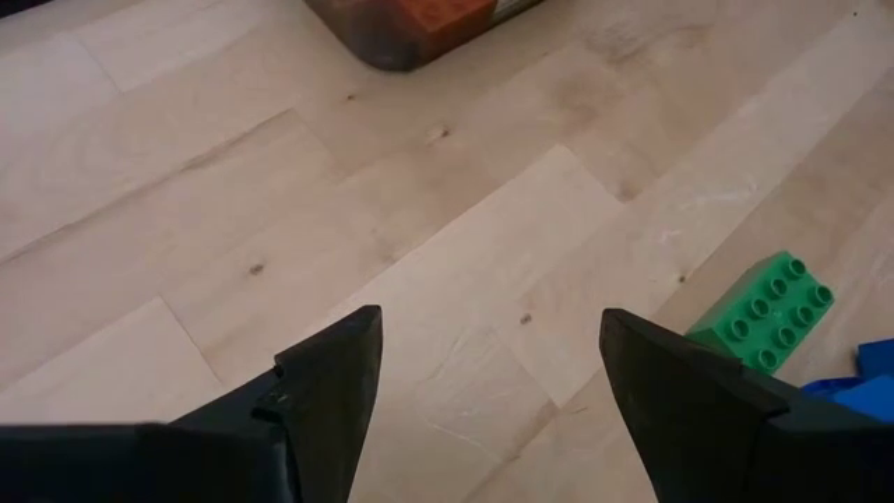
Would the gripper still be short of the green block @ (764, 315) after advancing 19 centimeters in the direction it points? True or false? false
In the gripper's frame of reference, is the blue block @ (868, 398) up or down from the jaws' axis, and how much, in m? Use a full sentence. The TCP, moving up or down in the tool frame to center on the blue block @ (868, 398), needs to go 0.064 meters down.
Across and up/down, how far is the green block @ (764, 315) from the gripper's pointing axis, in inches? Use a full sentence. The alignment correction needed for the green block @ (764, 315) in the gripper's frame is 5.2 inches to the right and 1.5 inches down.
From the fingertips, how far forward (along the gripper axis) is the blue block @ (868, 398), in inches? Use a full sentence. The along-axis distance from the fingertips to the blue block @ (868, 398) works out to 2.4 inches.
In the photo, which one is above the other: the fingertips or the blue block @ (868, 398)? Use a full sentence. In the photo, the fingertips are above the blue block @ (868, 398).
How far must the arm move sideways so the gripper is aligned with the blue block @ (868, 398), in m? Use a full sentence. Relative to the jaws, the side-to-side position of the blue block @ (868, 398) is 0.164 meters to the right.
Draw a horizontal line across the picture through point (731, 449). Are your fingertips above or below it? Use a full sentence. The fingertips appear above point (731, 449) in the picture.
